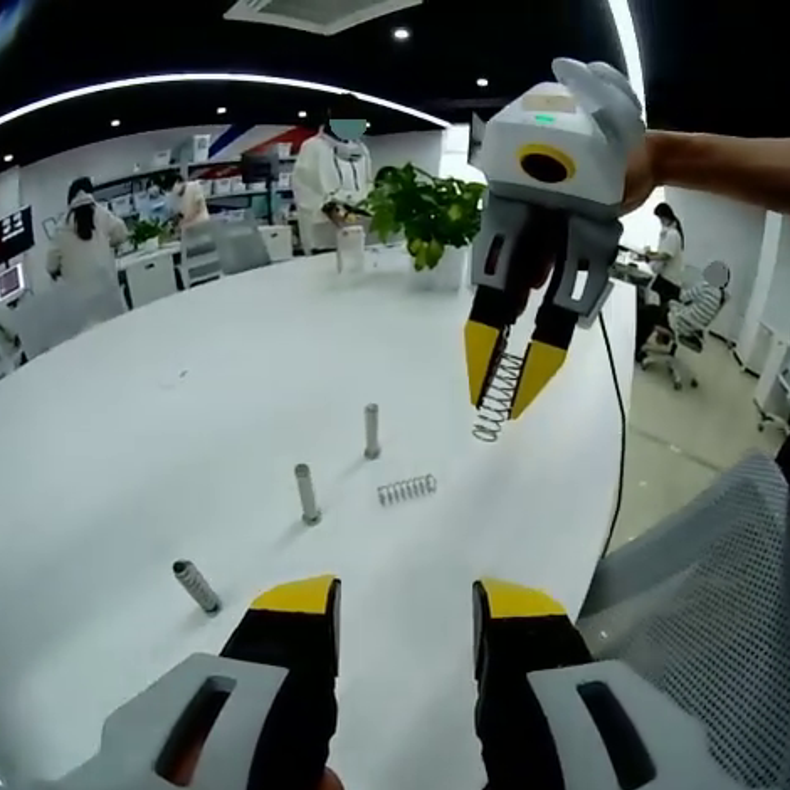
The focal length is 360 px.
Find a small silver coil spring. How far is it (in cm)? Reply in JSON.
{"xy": [424, 486], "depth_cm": 32.3}
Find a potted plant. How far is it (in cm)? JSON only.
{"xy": [434, 210], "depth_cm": 72.6}
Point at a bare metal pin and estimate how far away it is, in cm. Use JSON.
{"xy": [189, 575], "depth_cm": 17.3}
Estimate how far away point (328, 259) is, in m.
1.236
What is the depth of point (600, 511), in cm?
30.6
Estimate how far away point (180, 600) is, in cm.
20.2
